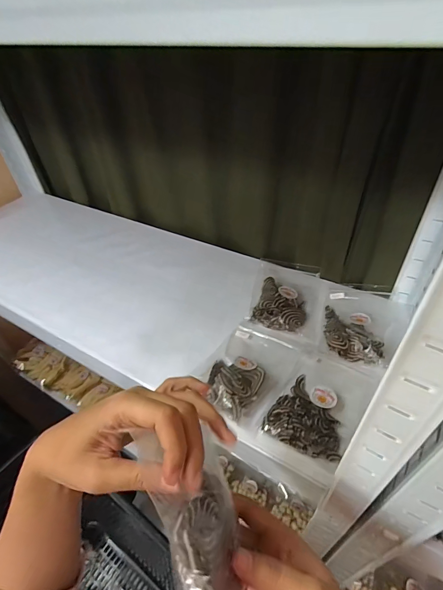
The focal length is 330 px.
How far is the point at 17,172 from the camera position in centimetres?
83.8

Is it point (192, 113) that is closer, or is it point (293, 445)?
point (293, 445)

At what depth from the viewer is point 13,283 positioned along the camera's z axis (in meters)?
0.56

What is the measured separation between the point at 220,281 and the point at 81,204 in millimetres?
479

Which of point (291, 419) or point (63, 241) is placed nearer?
point (291, 419)

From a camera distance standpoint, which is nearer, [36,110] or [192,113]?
[192,113]

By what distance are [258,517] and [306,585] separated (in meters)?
0.05

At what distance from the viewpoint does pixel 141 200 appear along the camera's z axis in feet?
2.27

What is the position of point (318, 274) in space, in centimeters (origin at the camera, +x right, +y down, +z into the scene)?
(15.8, -3.3, 53.0)

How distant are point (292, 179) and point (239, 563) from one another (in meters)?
0.43

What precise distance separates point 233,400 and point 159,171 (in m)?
0.45

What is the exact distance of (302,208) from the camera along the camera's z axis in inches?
19.03

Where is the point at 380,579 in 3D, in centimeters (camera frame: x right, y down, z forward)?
(27.6, 49.3, 56.3)

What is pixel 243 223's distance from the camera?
57.0cm

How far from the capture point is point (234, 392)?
0.36m

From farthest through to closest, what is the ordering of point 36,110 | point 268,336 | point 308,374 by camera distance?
point 36,110
point 268,336
point 308,374

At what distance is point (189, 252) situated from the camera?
63.4cm

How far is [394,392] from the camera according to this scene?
0.19 metres

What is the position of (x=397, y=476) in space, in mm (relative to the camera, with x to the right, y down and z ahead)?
(127, 132, 235)

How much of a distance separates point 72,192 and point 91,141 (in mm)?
177

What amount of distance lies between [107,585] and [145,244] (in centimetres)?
71.7

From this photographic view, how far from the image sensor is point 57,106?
2.137 feet

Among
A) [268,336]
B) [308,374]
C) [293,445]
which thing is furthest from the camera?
[268,336]
